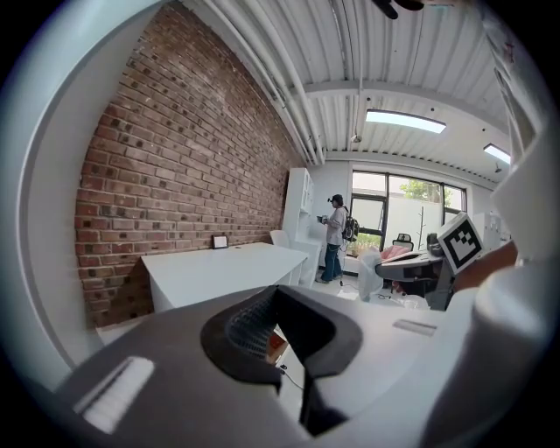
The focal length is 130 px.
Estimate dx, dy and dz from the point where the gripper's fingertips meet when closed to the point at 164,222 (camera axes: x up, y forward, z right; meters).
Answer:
(0.064, 0.521, -0.674)

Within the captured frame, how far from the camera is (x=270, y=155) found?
1.614 meters

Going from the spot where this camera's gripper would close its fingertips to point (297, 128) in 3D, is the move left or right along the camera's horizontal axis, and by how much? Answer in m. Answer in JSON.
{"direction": "right", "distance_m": 0.323}

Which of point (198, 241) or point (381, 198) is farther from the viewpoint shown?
point (381, 198)

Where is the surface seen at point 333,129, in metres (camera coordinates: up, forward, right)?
(1.941, 2.223, 1.127)

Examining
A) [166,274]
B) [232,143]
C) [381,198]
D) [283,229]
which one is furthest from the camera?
[381,198]

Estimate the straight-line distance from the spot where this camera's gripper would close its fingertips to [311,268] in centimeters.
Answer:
189.2

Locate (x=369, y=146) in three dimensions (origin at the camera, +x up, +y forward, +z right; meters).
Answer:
(1.868, 2.519, 2.185)

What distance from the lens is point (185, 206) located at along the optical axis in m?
0.751

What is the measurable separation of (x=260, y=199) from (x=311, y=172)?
92.99 inches

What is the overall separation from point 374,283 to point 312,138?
2.643 meters

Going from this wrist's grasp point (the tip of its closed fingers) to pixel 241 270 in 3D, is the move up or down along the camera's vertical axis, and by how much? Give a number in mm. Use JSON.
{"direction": "down", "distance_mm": 205}

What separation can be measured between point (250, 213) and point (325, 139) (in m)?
2.589

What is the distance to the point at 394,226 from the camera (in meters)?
2.868

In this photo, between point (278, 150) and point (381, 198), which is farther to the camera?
point (381, 198)

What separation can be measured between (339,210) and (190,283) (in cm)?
240.0

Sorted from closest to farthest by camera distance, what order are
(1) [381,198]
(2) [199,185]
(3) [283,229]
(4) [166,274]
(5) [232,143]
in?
1. (4) [166,274]
2. (2) [199,185]
3. (5) [232,143]
4. (3) [283,229]
5. (1) [381,198]

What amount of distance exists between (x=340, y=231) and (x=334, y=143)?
7.032 ft

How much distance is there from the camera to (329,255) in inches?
93.76

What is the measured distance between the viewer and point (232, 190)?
111.8 cm

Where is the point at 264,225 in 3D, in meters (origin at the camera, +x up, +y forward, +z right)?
(-0.011, 1.743, -0.180)

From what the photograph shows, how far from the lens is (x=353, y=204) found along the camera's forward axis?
10.841ft

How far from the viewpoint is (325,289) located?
214.7cm

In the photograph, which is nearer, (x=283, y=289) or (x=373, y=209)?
(x=283, y=289)

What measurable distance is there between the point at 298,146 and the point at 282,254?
91.03 inches

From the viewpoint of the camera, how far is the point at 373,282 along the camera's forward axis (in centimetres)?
21.7

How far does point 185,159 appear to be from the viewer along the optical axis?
2.249 feet
